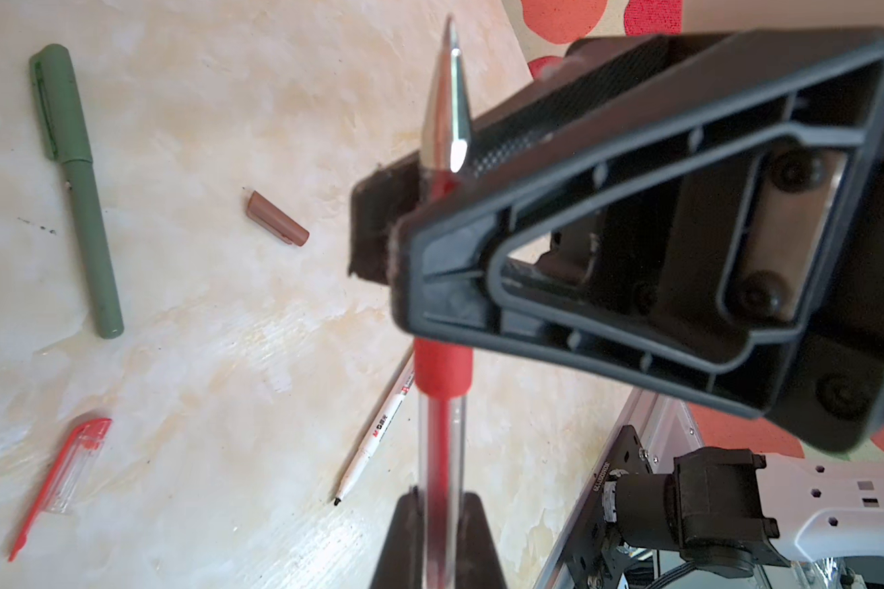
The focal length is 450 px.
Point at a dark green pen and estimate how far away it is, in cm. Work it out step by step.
Position in the image: (51, 61)
Edge pixels: (47, 45), (104, 338)
Apparent span = √((104 - 47)² + (338 - 45)²) = 298 px
Real span ≈ 13.7 cm
Depth = focal length · real span / apparent span = 450 · 13.7 / 298 = 20.7 cm
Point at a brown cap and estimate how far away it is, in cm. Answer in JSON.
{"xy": [262, 210], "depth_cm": 28.0}
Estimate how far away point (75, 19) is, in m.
0.24
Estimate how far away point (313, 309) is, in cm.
29.5
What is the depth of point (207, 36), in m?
0.30
